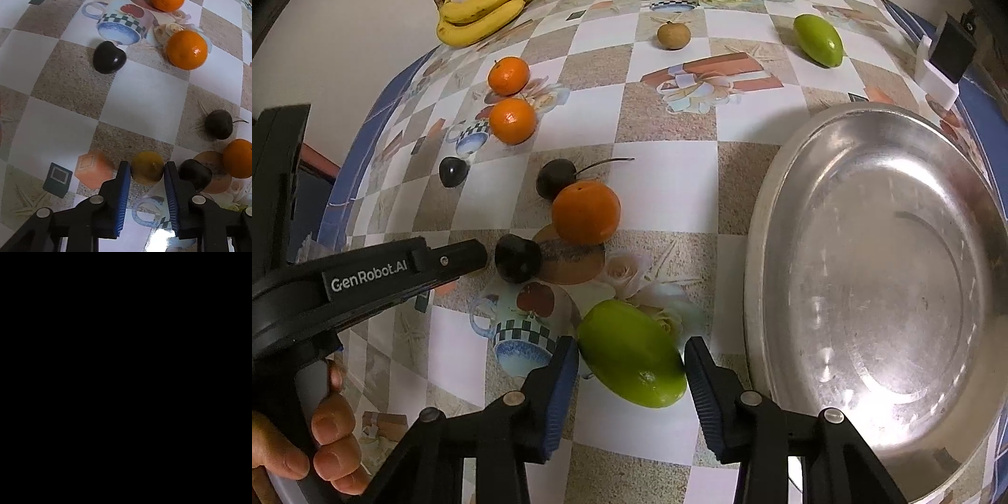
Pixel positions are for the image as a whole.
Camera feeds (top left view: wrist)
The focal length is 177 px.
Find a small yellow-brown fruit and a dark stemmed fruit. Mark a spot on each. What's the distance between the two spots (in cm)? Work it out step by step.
Small yellow-brown fruit: at (147, 166), depth ≈ 12.2 cm
Dark stemmed fruit: at (218, 124), depth ≈ 14.5 cm
Gap across the image ≈ 6.9 cm
Depth gap = 14.5 − 12.2 = 2.3 cm
Total distance = √(gap across the image² + depth gap²) = √(6.9² + 2.3²) = 7.3 cm
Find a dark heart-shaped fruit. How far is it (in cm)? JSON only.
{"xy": [109, 57], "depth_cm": 13.1}
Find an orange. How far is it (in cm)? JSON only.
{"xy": [241, 158], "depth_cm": 13.3}
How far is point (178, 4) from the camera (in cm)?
16.1
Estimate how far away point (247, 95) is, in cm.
18.0
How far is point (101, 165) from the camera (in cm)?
13.4
